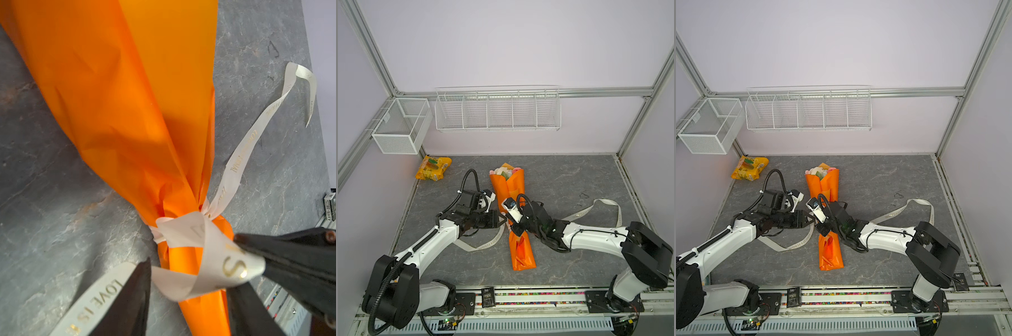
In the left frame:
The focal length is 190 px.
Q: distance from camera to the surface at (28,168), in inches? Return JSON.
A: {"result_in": 6.1}
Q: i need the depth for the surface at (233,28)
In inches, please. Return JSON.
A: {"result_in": 12.1}
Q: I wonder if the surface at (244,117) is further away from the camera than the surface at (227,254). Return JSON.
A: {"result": true}
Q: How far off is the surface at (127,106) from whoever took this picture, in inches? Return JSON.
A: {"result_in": 4.8}
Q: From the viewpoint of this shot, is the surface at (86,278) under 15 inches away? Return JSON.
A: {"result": true}
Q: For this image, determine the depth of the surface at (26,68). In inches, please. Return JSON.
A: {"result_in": 6.2}
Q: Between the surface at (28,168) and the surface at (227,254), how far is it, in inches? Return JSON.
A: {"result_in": 6.2}
